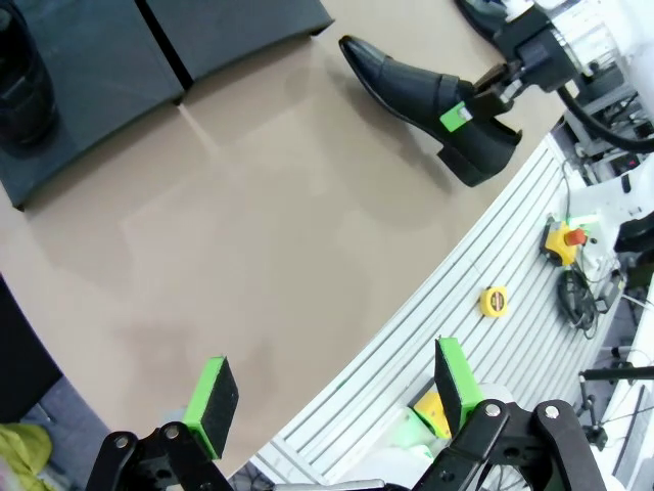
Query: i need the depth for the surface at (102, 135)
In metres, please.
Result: 0.30 m
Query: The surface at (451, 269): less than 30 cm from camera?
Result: Nope
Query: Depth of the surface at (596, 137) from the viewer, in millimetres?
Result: 2083 mm
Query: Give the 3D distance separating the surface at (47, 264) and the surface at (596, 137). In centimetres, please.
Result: 295 cm
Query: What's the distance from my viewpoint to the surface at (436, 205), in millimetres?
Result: 509 mm
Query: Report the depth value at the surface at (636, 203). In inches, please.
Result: 25 in
